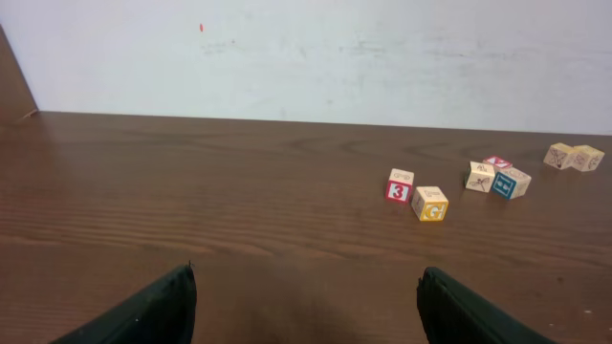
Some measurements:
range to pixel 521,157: 52.3 cm.
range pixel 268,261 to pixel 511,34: 53.9 cm.
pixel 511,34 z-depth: 51.7 cm.
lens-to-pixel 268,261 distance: 31.4 cm.
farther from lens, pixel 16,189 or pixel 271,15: Pixel 271,15.
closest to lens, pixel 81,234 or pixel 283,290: Pixel 283,290.
